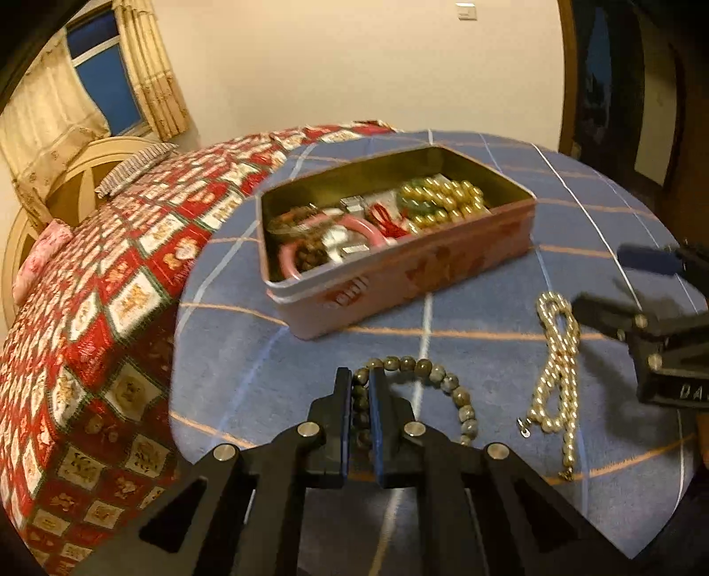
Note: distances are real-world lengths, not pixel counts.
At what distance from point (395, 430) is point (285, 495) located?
0.04 meters

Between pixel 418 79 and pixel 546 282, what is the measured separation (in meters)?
1.41

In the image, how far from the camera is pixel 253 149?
0.51m

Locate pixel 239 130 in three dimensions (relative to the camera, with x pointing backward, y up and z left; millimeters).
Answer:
(-1875, 1542, 1040)

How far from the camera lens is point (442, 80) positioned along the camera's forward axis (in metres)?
0.95

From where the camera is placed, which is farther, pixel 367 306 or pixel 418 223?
pixel 418 223

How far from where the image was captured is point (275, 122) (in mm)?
1651

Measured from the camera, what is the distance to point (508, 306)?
160mm

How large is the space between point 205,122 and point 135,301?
91.18 inches

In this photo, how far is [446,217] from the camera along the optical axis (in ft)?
0.68

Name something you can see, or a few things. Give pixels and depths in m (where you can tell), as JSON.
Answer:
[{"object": "open pink tin", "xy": [421, 275], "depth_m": 0.165}, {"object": "grey-green bead bracelet", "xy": [443, 379]}, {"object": "red patterned quilt", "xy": [89, 310]}, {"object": "pearl necklace", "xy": [556, 368]}, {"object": "blue checked tablecloth", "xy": [488, 275], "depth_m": 0.181}]

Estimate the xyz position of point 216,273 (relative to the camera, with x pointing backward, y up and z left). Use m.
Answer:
(-0.224, 0.029, 0.129)

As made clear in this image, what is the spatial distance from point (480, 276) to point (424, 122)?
141.0 centimetres

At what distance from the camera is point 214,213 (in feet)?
1.14

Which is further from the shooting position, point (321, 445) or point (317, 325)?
point (317, 325)

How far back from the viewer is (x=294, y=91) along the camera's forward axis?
4.483 ft

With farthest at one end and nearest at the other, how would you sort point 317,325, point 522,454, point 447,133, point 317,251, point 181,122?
point 181,122 > point 447,133 > point 317,251 > point 317,325 > point 522,454

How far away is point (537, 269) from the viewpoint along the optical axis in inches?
6.92
